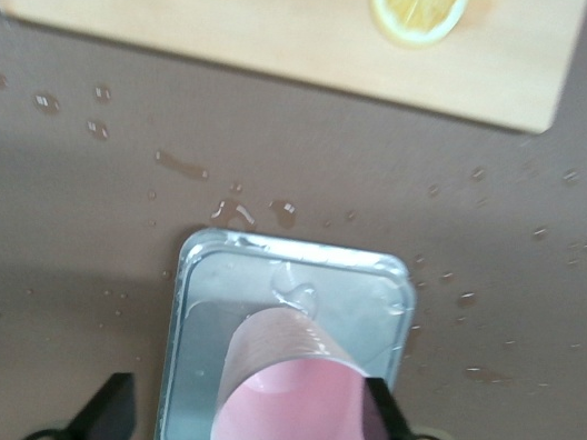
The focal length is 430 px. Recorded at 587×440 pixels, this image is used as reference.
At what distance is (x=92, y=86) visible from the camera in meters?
0.250

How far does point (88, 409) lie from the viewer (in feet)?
0.394

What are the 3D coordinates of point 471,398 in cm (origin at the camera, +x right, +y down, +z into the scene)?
(14.0, 14.0, 33.5)

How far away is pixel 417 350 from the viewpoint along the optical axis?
0.319m

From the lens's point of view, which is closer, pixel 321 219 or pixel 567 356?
pixel 321 219

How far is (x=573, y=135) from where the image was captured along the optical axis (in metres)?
0.308

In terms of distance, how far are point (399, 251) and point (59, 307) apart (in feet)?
0.754

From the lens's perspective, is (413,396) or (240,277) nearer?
(240,277)

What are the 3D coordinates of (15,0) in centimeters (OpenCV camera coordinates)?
(-14.6, -11.5, 22.4)

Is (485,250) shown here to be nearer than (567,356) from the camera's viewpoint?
Yes

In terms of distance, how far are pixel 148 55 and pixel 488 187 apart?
0.780ft

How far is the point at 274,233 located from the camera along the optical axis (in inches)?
11.19

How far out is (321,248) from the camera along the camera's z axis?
269mm

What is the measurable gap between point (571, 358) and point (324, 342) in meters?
0.266

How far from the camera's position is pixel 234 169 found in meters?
0.273

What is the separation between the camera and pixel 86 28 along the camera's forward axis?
9.12 inches

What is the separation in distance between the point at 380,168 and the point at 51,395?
0.880ft

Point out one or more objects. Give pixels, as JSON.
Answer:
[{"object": "pink cup", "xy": [289, 416]}]
